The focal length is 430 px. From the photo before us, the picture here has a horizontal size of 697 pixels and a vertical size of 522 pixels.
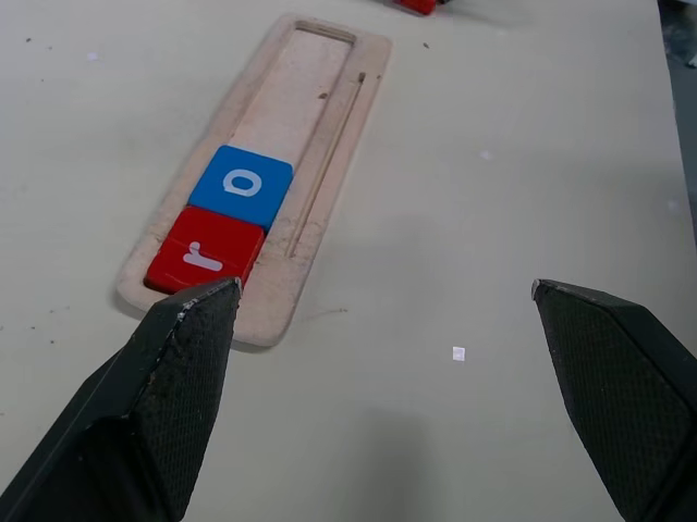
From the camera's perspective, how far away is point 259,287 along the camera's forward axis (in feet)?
0.49

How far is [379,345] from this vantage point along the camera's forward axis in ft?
0.47

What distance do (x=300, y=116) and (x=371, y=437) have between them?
13.4cm

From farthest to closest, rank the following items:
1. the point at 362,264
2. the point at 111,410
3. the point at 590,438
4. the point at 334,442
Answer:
the point at 362,264 → the point at 334,442 → the point at 590,438 → the point at 111,410

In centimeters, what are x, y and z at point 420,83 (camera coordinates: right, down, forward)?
(3.6, -8.8, 20.9)

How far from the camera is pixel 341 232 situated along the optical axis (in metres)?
0.17

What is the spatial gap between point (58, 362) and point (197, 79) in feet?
0.43

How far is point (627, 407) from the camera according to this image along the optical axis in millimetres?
69

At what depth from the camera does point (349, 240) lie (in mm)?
163

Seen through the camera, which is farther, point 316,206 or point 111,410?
point 316,206

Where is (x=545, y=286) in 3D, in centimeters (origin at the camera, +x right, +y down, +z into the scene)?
(4.5, 0.5, 9.8)

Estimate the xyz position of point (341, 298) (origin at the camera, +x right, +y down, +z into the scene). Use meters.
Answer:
(-0.002, 0.013, 0.151)

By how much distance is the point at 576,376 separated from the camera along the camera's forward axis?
0.09 m

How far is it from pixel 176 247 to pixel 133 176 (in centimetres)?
4.3

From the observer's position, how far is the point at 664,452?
0.06m

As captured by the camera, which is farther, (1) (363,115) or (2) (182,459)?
(1) (363,115)

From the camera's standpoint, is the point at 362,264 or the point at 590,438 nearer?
the point at 590,438

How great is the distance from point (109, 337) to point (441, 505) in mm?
113

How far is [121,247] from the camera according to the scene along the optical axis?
15.1 cm

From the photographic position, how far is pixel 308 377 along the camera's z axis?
0.14 metres

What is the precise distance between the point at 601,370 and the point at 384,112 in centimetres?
15.2

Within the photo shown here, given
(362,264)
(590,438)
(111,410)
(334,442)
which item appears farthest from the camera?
(362,264)
